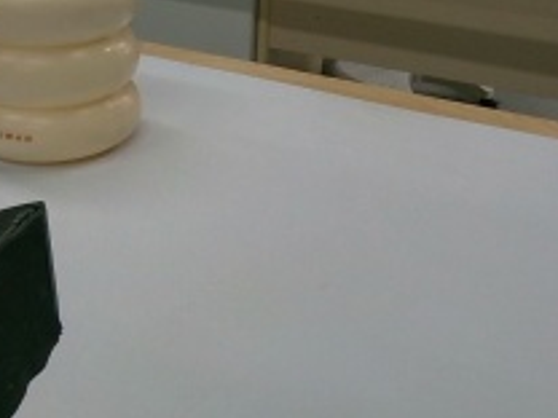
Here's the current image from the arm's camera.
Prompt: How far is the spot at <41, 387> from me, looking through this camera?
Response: Approx. 18.8 cm.

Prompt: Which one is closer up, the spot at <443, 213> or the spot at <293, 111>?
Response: The spot at <443, 213>.

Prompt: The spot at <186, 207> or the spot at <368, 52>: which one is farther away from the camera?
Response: The spot at <368, 52>.

